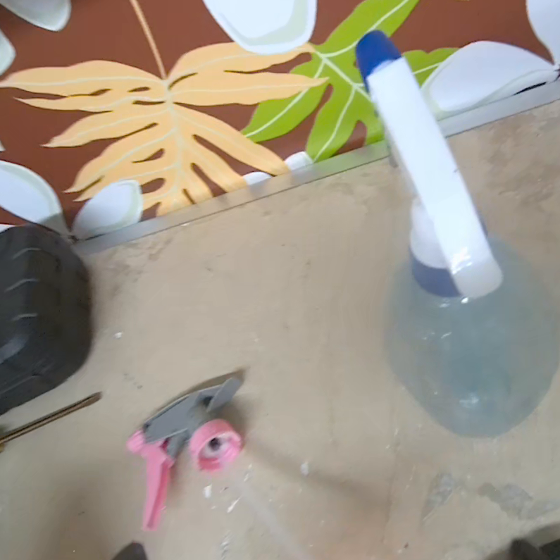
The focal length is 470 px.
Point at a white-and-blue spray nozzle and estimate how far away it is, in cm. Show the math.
Location: (449, 237)
Edges: (364, 35), (471, 297)
Apparent span = √((471 − 364)² + (297 − 35)²) = 283 px
True span ≈ 9.3 cm
Depth = focal length × true span ÷ apparent span = 470 × 9.3 ÷ 283 = 15.4 cm
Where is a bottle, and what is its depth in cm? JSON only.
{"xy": [477, 280], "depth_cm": 15.0}
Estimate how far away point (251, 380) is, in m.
0.35
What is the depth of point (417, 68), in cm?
38.5
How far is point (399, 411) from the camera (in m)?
0.30
